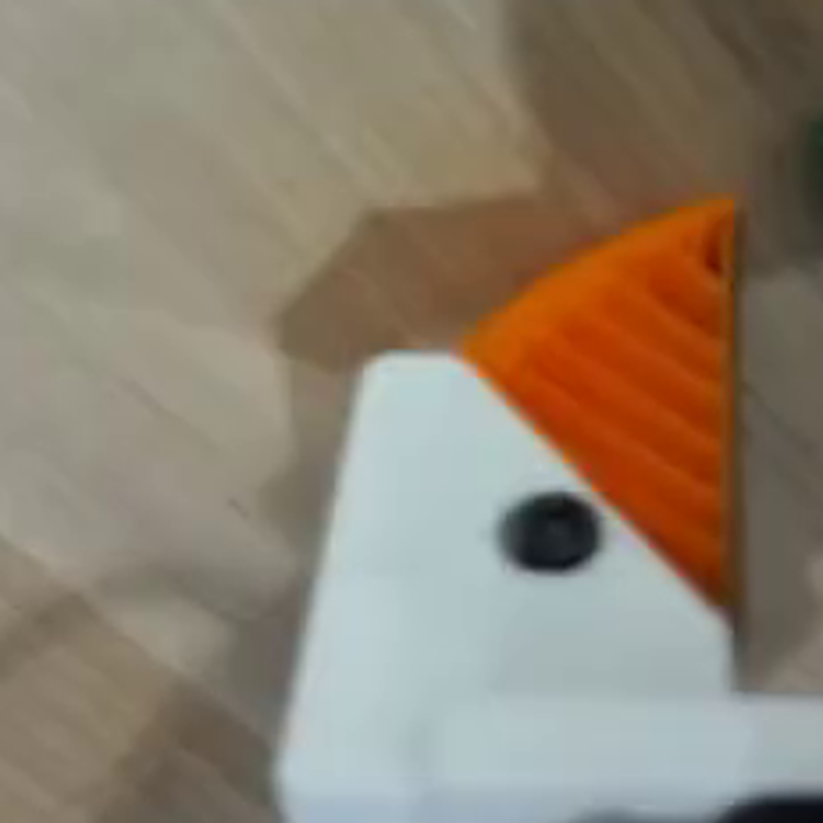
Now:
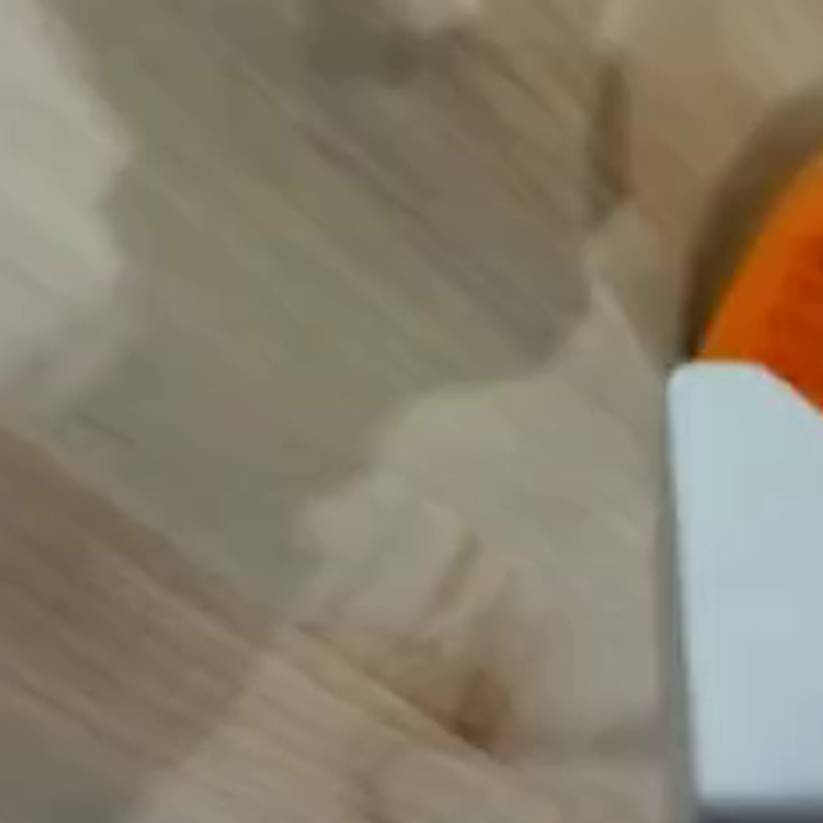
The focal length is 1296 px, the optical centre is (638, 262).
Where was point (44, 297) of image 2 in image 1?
[146, 424]
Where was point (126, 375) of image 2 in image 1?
[252, 549]
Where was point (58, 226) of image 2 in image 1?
[185, 323]
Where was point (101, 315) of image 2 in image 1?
[230, 460]
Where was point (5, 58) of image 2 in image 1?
[139, 51]
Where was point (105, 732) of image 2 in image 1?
out of view
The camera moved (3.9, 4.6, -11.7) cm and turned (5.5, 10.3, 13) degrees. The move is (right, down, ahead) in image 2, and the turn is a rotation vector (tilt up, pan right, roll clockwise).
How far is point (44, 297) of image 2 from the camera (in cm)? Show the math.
Match in image 1: (146, 424)
Lens distortion: small
Corrected for the turn = (146, 424) rotated by (-5.5, -10.3, -13) degrees = (-84, 720)
Disparity in y = 720 - 297 = 423 px
Pixels from centre = 720 - 262 = 458 px
Depth = (focal length * move down - pixels from centre * move ahead) / disparity = (1296 * 4.6 - 458 * (-11.7)) / 423 = (5961.6 - (-5358.6)) / 423 = 11320.2 / 423 = 26.8 cm
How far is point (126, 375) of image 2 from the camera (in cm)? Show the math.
Match in image 1: (252, 549)
Lens distortion: small
Corrected for the turn = (252, 549) rotated by (-5.5, -10.3, -13) degrees = (66, 824)
Disparity in y = 824 - 375 = 449 px
Pixels from centre = 824 - 262 = 562 px
Depth = (focal length * move down - pixels from centre * move ahead) / disparity = (1296 * 4.6 - 562 * (-11.7)) / 449 = (5961.6 - (-6575.4)) / 449 = 12537 / 449 = 27.9 cm
